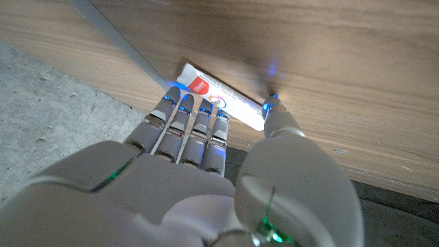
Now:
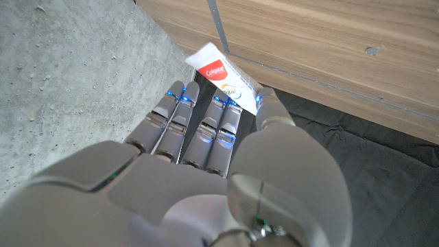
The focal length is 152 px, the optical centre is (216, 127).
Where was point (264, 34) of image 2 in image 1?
[244, 133]
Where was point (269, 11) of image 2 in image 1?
[244, 125]
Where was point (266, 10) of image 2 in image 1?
[241, 124]
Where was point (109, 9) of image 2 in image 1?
[107, 120]
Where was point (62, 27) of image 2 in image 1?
[59, 147]
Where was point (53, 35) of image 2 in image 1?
[49, 157]
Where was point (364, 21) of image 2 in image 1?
[324, 139]
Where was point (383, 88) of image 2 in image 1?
[363, 168]
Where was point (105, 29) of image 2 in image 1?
[101, 136]
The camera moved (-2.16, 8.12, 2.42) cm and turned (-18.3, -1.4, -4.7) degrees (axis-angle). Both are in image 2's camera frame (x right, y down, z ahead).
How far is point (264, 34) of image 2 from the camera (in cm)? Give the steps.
Same point in image 1: (244, 133)
Lens distortion: small, but non-square pixels can throw off triangulation
Depth by eye ≈ 30.2 cm
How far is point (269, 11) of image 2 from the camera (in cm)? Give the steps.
Same point in image 1: (244, 125)
Lens distortion: small, but non-square pixels can throw off triangulation
Depth by eye ≈ 23.5 cm
